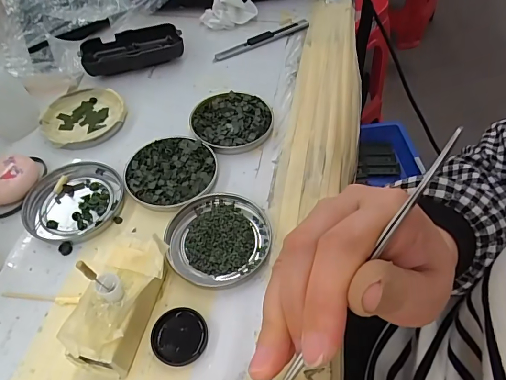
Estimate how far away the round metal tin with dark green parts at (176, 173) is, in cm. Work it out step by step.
Endpoints: (124, 171), (217, 171)
Real span ≈ 8.1 cm
Apparent span = 217 - 124 = 93 px
Focal length ≈ 380 px
Distance from the camera = focal length · real span / apparent span = 380 · 8.1 / 93 = 33.1 cm
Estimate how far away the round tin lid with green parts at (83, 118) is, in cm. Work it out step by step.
Endpoints: (42, 132), (125, 105)
Real span ≈ 8.8 cm
Apparent span = √((125 - 42)² + (132 - 105)²) = 87 px
Distance from the camera = focal length · real span / apparent span = 380 · 8.8 / 87 = 38.4 cm
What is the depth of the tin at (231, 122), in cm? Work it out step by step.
Endpoints: (188, 122), (273, 122)
Real span ≈ 8.2 cm
Apparent span = 273 - 188 = 85 px
Distance from the camera = focal length · real span / apparent span = 380 · 8.2 / 85 = 36.7 cm
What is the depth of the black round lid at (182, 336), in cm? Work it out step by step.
Endpoints: (179, 307), (179, 366)
Real span ≈ 3.9 cm
Apparent span = 366 - 307 = 59 px
Distance from the camera = focal length · real span / apparent span = 380 · 3.9 / 59 = 25.1 cm
